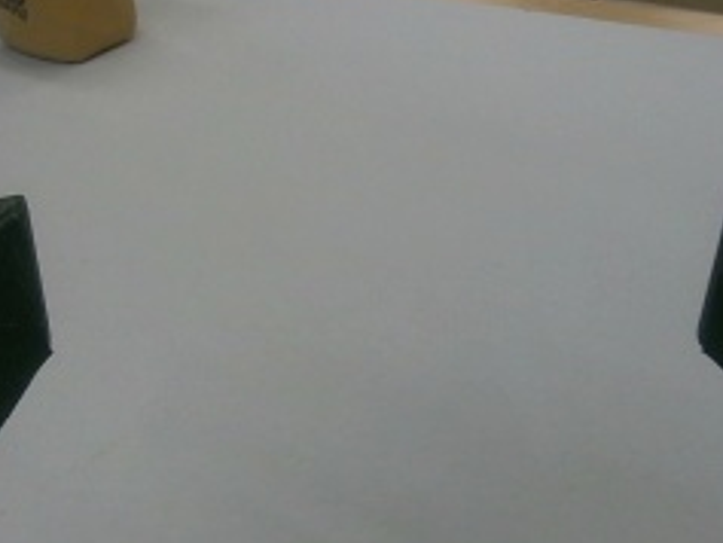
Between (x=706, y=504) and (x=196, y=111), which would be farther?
(x=196, y=111)

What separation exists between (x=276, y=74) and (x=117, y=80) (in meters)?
0.084

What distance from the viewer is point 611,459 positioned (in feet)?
0.554

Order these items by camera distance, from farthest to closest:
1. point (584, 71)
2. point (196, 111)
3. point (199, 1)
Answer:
point (199, 1) → point (584, 71) → point (196, 111)

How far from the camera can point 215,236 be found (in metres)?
0.238

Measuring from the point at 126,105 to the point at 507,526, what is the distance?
0.258 m

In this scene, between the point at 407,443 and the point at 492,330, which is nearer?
the point at 407,443

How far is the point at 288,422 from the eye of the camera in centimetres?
17.7

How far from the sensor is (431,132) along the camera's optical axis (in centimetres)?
29.3

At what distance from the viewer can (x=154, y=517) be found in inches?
6.15

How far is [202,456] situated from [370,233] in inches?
4.02

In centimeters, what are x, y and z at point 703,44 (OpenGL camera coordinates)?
(18.7, 12.5, -36.6)

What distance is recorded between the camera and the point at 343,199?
254mm

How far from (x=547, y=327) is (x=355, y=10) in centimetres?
28.6

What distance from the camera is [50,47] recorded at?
1.126ft

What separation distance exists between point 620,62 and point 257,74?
19.1 centimetres

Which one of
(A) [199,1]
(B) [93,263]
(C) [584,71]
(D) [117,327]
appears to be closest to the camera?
(D) [117,327]

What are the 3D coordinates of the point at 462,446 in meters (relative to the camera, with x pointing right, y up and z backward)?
(0.025, -0.044, -0.172)

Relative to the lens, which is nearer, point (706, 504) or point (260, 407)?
point (706, 504)

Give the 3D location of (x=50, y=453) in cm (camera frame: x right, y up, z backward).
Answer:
(-8.0, -4.7, -16.9)

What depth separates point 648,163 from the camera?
0.895 ft

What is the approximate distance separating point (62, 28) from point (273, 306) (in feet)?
0.754

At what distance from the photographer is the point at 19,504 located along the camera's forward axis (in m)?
0.158
